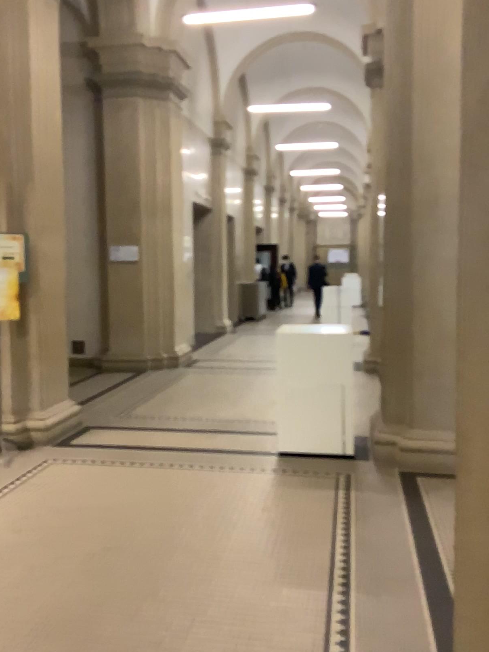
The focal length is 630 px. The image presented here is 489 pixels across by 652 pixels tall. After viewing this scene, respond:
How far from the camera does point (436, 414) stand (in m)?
4.72

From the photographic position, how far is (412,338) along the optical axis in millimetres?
4807

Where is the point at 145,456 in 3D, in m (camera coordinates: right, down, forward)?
(-0.77, 1.01, 4.97)

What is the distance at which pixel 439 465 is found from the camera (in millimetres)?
4549

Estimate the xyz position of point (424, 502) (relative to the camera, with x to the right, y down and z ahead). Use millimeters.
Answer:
(1148, 1120, 4110)

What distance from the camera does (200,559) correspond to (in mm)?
3308

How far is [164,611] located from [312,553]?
2.89ft

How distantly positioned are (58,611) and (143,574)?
1.48ft

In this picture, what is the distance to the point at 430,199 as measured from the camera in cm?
464

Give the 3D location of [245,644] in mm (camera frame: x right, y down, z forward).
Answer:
(5, 1275, 2599)

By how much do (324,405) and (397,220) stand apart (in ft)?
5.05

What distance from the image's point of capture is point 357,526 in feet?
12.2

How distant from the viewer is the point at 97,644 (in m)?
2.61

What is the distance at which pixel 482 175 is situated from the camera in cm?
113

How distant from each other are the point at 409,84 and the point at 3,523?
4161 millimetres

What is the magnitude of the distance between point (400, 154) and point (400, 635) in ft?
11.1

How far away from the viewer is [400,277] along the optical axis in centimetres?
486
